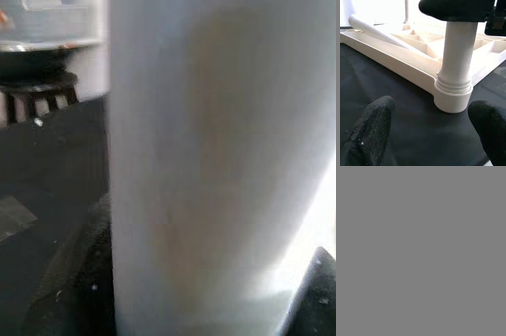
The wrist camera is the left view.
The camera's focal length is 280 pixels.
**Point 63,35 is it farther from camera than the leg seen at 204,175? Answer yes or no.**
yes

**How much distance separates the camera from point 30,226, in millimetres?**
252 mm

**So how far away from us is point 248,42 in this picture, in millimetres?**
45 mm

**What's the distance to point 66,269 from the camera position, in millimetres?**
60 mm

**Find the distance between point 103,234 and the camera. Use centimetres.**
6.4 cm

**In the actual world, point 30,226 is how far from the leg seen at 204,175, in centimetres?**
24.4 cm

